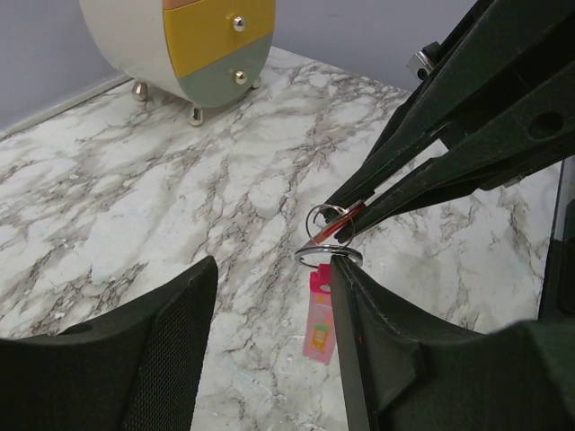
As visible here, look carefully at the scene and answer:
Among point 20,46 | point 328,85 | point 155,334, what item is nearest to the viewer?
point 155,334

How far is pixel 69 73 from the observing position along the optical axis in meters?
0.58

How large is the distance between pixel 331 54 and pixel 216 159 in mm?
413

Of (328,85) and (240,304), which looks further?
(328,85)

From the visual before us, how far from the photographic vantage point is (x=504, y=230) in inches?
17.38

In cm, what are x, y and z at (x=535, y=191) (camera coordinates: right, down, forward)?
(34.8, -4.1, 49.5)

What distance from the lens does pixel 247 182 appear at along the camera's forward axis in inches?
18.53

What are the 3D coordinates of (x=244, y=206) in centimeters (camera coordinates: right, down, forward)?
(-5.7, -1.7, 44.1)

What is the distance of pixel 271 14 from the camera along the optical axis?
0.56 m

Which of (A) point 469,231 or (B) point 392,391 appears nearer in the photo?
(B) point 392,391

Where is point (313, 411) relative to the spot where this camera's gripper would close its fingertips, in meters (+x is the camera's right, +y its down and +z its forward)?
(0.026, 0.141, 0.141)

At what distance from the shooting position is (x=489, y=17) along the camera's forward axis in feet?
0.36

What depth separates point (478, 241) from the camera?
0.43 m

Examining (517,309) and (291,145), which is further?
(291,145)

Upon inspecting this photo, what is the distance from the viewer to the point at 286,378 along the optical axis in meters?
0.31

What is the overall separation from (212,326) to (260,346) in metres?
0.05

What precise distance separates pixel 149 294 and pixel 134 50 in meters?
0.48

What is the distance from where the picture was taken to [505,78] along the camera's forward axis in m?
0.12

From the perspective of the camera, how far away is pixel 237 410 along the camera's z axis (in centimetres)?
28.8

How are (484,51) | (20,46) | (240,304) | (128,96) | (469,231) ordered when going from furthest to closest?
(128,96) → (20,46) → (469,231) → (240,304) → (484,51)

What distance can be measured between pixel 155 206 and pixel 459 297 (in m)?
0.36

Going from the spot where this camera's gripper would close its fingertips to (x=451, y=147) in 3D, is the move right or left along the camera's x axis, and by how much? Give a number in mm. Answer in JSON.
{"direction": "right", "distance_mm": 65}

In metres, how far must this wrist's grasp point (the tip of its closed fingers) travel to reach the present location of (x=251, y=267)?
0.24

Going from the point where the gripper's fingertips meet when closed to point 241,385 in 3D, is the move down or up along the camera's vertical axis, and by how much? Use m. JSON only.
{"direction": "down", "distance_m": 0.124}

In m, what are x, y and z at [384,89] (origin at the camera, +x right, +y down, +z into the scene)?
(0.178, -0.250, 0.669)

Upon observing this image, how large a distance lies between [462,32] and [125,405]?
181 millimetres

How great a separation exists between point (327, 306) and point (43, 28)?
61.1 centimetres
